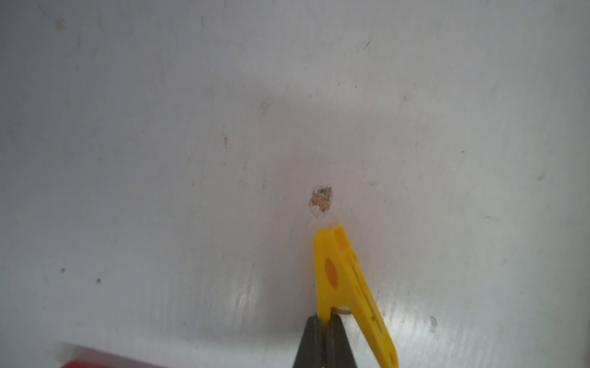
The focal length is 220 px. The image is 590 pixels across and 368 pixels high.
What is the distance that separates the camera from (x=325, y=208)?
90 millimetres

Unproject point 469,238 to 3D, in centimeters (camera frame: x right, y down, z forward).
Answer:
(7.6, 2.2, 9.1)

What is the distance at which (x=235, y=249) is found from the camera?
0.302 ft

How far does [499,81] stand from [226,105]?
0.358 feet

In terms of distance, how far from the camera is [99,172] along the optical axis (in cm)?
8.9

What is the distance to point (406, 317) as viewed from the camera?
0.311 ft

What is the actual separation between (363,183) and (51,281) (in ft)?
0.446

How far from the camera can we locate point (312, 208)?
0.090 m

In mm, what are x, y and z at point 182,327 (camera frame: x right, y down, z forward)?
(-49, 59, 96)

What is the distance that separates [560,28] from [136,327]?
0.209 m

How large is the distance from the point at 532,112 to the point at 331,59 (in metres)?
0.084

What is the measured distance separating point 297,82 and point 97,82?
3.01 inches

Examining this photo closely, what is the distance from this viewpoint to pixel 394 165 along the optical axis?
3.48 inches

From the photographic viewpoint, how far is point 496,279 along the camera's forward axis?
9.3 centimetres

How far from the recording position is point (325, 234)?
0.286 feet

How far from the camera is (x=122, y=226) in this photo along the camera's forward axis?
0.300 ft

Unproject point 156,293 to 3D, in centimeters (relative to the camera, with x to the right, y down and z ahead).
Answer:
(-5.9, 4.4, 9.4)

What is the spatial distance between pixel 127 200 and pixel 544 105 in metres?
0.173
